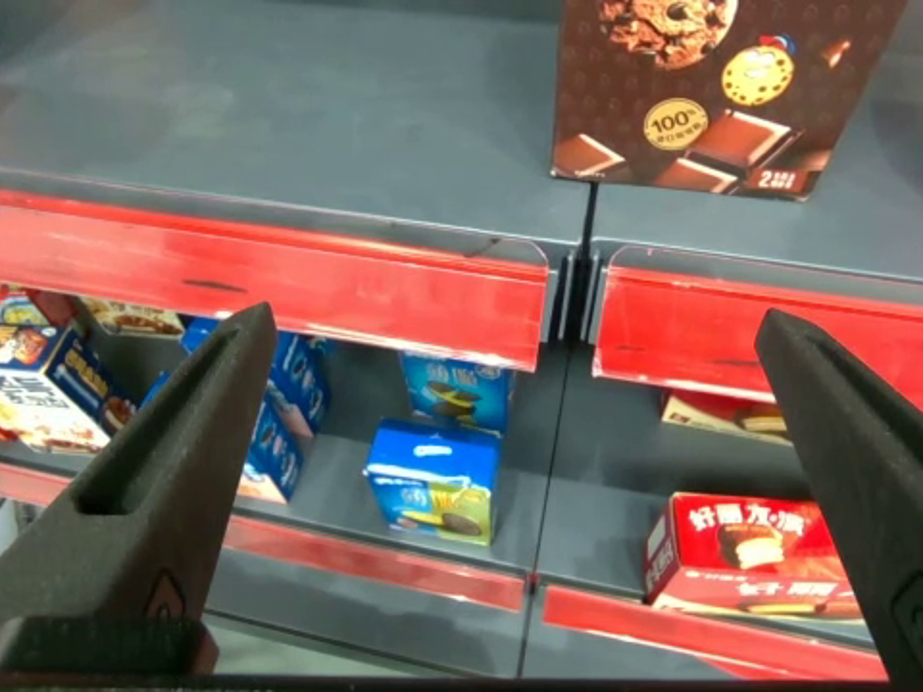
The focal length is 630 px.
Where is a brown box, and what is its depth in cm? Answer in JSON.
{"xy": [712, 85], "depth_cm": 18.9}
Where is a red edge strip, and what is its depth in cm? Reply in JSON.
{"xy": [758, 654], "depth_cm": 52.8}
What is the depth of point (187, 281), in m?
0.246
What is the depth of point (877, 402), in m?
0.096
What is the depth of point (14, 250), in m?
0.255
